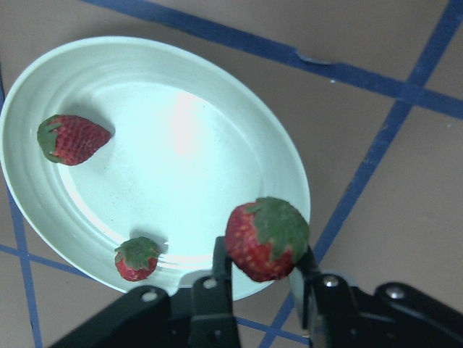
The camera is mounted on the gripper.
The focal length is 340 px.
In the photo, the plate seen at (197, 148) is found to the left of the gripper.
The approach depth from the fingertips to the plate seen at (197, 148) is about 6 centimetres.
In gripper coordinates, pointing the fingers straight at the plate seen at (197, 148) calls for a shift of 4 centimetres left and 4 centimetres up.
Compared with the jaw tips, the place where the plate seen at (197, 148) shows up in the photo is higher.
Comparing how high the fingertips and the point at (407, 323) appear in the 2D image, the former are higher.
